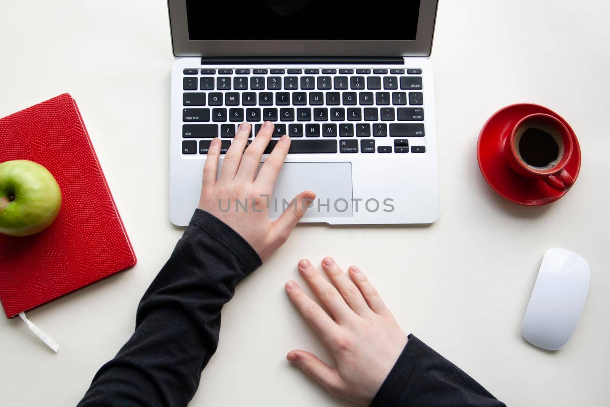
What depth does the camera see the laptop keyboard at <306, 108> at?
Somewhere near 66.8 cm.
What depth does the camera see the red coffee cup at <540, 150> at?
Somewhere near 65.5 cm.
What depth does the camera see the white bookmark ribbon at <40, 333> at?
Somewhere near 62.6 cm.
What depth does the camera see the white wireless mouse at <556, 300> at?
Somewhere near 64.0 cm.
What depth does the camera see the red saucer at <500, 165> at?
Somewhere near 67.4 cm.
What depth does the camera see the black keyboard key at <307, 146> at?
Somewhere near 66.0 cm.
